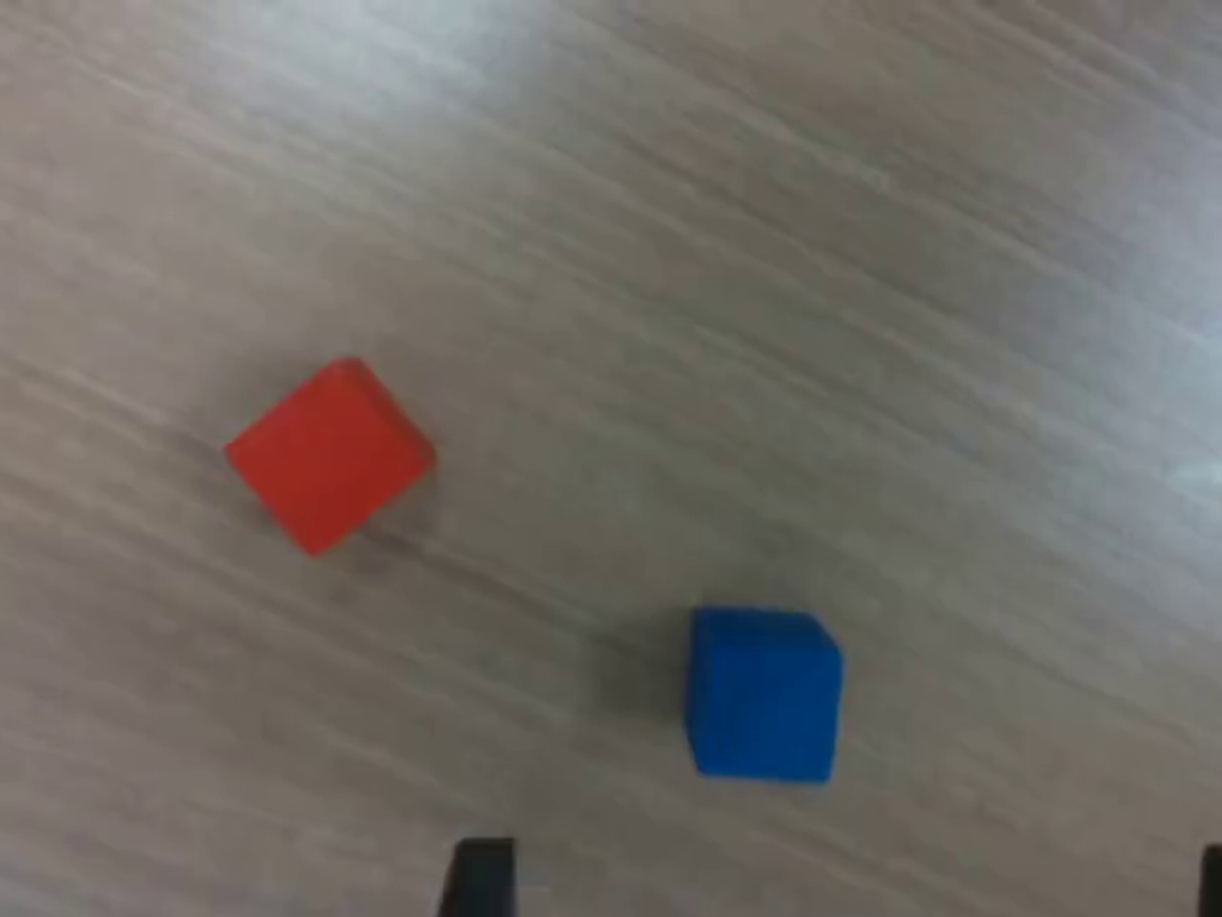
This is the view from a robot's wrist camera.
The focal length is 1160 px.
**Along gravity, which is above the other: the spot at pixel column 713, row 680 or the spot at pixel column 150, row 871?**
The spot at pixel column 713, row 680

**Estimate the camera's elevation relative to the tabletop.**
0.232m

